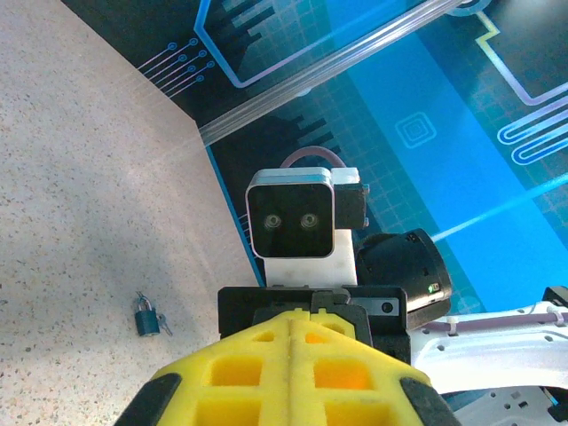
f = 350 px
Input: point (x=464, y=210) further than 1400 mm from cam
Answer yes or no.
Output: no
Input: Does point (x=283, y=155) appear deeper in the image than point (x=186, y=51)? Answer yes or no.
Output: yes
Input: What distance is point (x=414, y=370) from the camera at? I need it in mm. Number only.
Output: 66
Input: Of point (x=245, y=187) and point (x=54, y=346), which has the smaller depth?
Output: point (x=54, y=346)
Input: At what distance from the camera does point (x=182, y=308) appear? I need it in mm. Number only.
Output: 439
